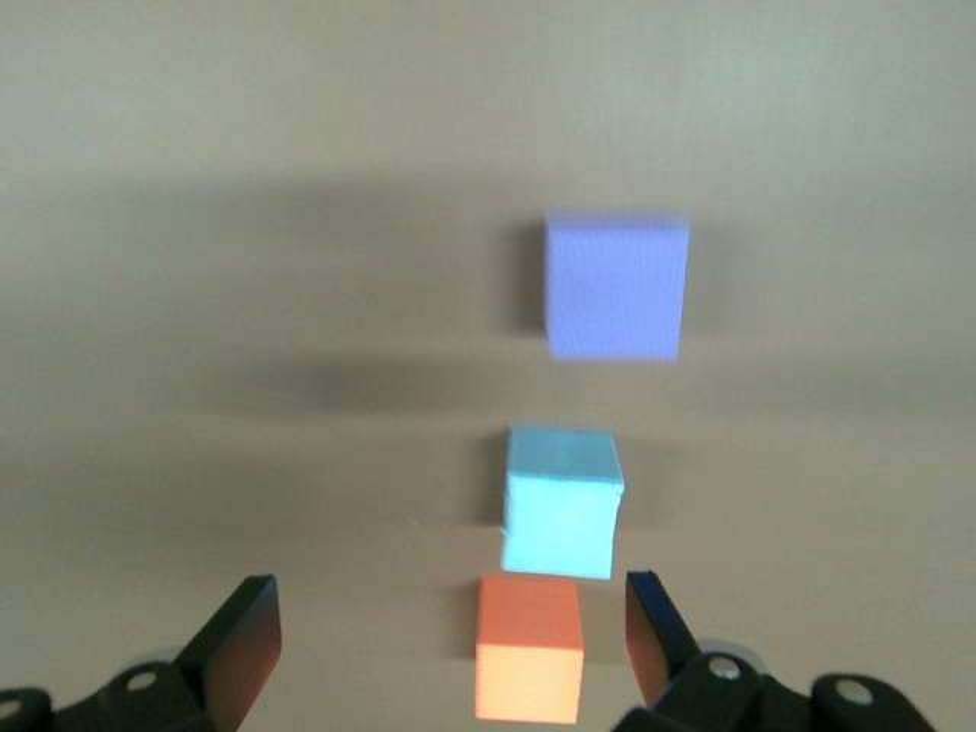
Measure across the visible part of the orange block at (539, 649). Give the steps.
Real span: about 6.6 cm
Edges: (476, 647), (584, 652)
Span in pixels = sqrt((584 - 476)^2 + (652 - 647)^2) = 108 px
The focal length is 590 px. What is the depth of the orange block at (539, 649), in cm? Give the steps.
Distance = focal length * real span / span in pixels = 590 * 6.6 / 108 = 36.1 cm
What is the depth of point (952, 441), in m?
0.351
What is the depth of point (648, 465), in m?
0.368
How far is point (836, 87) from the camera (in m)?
0.289
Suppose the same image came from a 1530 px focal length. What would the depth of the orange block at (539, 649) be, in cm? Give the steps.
Distance = focal length * real span / span in pixels = 1530 * 6.6 / 108 = 93.5 cm
